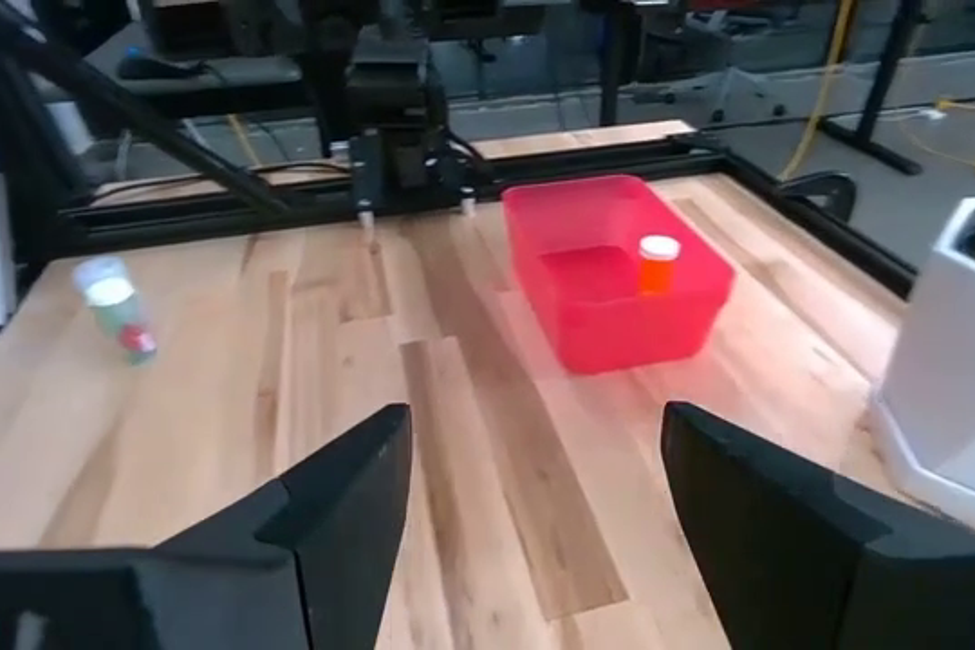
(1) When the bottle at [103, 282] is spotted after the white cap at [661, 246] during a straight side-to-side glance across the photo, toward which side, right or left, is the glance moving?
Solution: left
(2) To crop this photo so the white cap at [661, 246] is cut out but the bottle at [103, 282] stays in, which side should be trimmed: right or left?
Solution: right
